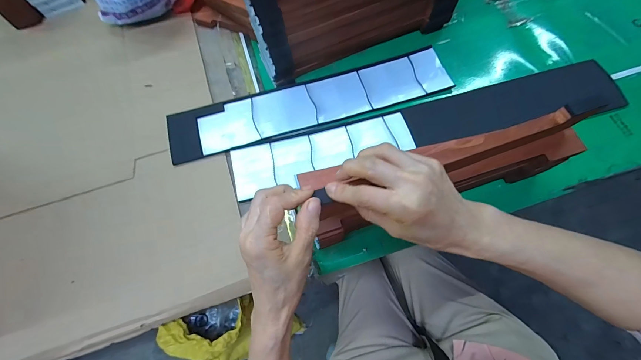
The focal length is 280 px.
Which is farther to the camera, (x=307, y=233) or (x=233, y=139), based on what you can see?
(x=233, y=139)

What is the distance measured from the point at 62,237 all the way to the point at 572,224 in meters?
1.497

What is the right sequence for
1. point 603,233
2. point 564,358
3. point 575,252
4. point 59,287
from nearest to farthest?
point 575,252 < point 59,287 < point 564,358 < point 603,233

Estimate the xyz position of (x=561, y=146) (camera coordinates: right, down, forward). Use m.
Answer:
(0.296, -0.041, 0.346)

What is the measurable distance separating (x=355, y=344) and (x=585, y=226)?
109.7 centimetres

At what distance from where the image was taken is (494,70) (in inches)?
19.86

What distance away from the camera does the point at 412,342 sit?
0.498 metres

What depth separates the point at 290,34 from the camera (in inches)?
17.31

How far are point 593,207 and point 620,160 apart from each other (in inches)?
34.70

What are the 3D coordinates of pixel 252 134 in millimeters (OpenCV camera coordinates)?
(-113, -76, 469)

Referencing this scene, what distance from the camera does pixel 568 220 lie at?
1.075m

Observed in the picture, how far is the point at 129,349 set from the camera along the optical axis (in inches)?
38.50

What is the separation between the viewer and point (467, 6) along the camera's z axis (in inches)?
22.19

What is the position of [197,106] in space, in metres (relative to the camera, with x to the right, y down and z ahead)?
(-0.219, -0.131, 0.500)

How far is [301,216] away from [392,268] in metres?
0.466

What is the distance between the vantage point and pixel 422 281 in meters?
0.549

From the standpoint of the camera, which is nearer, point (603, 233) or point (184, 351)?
point (184, 351)

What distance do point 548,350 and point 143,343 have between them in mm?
1153

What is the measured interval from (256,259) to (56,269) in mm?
373

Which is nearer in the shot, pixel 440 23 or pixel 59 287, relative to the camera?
pixel 59 287

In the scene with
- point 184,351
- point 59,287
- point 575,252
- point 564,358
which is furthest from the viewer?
point 184,351

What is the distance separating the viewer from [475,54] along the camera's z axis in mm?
531

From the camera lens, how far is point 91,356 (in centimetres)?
95.0
